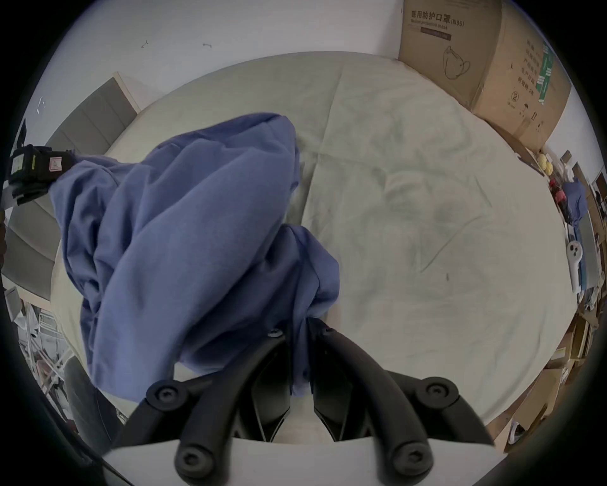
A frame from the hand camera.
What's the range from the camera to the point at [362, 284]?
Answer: 130 mm.
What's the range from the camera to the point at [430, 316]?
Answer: 114 mm.
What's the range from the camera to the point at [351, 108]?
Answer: 220 mm.
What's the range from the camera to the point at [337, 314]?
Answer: 123 mm.
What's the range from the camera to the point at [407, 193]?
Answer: 155 mm.
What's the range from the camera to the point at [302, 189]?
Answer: 164 mm.
